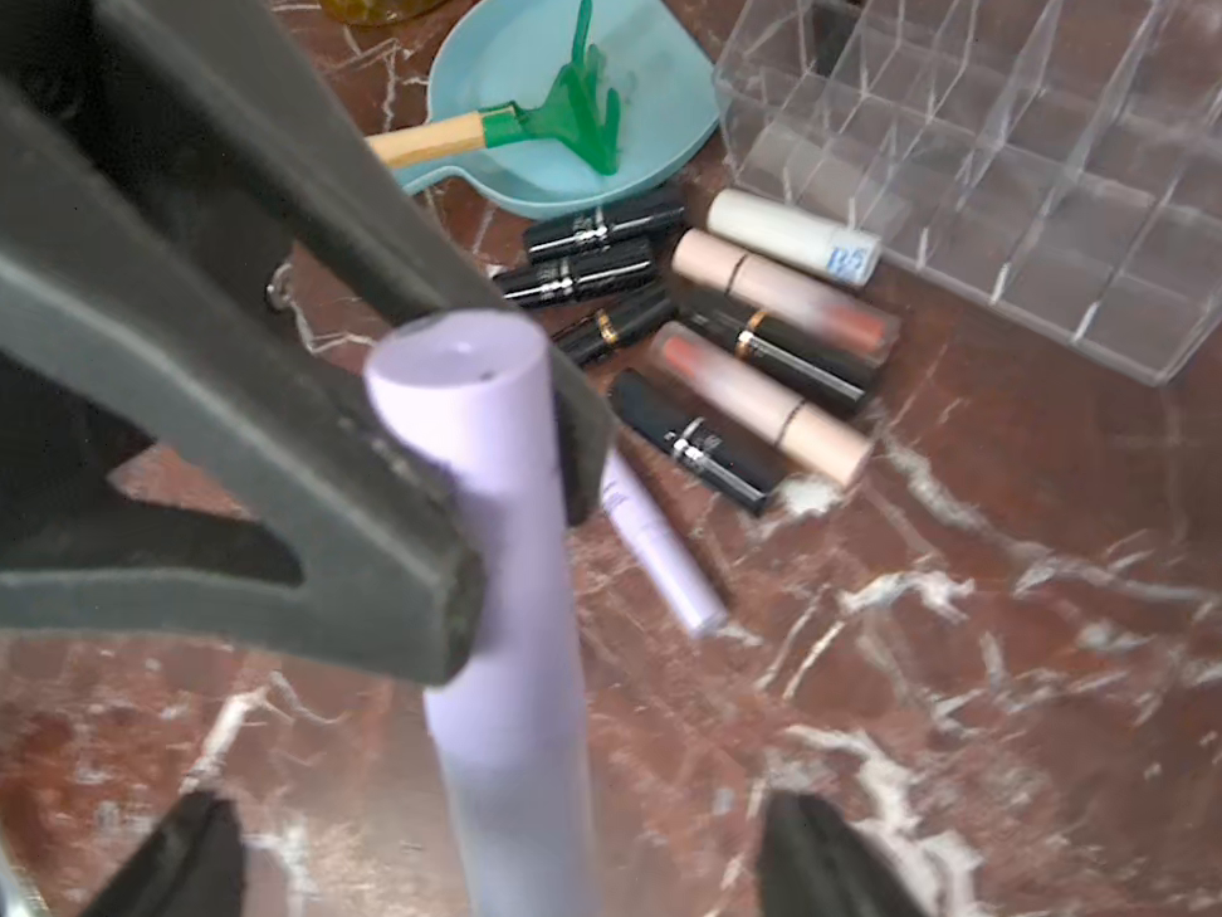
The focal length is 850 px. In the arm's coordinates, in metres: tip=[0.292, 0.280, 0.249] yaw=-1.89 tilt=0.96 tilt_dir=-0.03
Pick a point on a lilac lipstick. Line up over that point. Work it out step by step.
Lilac lipstick: pixel (523, 889)
Spot straight below the gripper: (499, 827)
Offset right in the image ≈ 0.001 m
Offset up in the image ≈ -0.006 m
Image right, in the arm's axes = (cos(yaw), sin(yaw)) = (cos(-1.89), sin(-1.89)) = (-0.314, -0.949)
Image up, in the arm's axes = (-sin(yaw), cos(yaw)) = (0.949, -0.314)
Move = offset right × image right + offset up × image up = 0.001 × (-0.314, -0.949) + (-0.006) × (0.949, -0.314) = (-0.006, 0.001) m
Goal = tip + move = (0.292, 0.280) + (-0.006, 0.001) = (0.286, 0.281) m
Length of the move = √((-0.006)² + 0.001²) = 0.006 m
Lined up already (within 0.02 m)? 0.006 < 0.02, so yes
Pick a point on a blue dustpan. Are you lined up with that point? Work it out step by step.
Blue dustpan: pixel (493, 64)
Spot straight below the gripper: (499, 827)
Offset right in the image ≈ -0.101 m
Offset up in the image ≈ 0.330 m
Image right, in the arm's axes = (cos(yaw), sin(yaw)) = (cos(-1.89), sin(-1.89)) = (-0.314, -0.949)
Image up, in the arm's axes = (-sin(yaw), cos(yaw)) = (0.949, -0.314)
Move = offset right × image right + offset up × image up = -0.101 × (-0.314, -0.949) + 0.330 × (0.949, -0.314) = (0.345, -0.008) m
Goal = tip + move = (0.292, 0.280) + (0.345, -0.008) = (0.637, 0.272) m
Length of the move = √(0.345² + (-0.008)²) = 0.345 m
Lined up (within 0.02 m)? 0.345 ≥ 0.02, so no
